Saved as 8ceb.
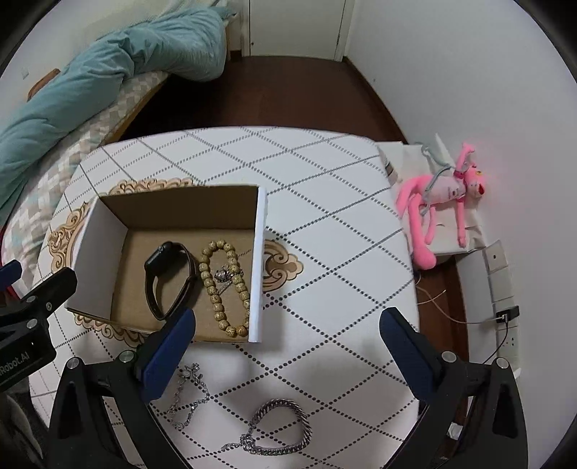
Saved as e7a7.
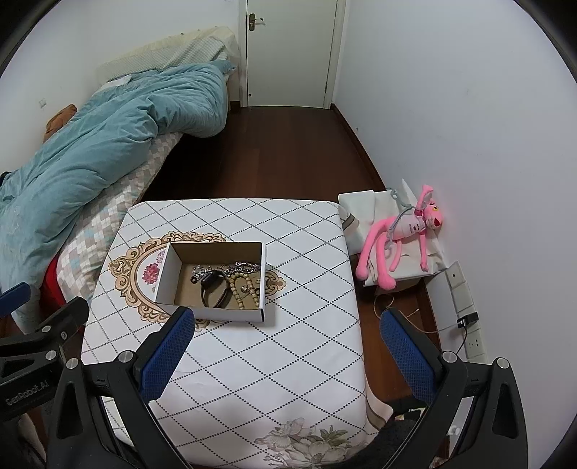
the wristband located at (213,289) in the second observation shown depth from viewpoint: 0.394 m.
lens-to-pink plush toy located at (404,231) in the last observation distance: 0.757 m.
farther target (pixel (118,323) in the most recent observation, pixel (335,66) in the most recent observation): Pixel (335,66) in the most recent observation.
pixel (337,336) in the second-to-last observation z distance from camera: 0.195 m.
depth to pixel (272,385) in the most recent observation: 0.304 m.
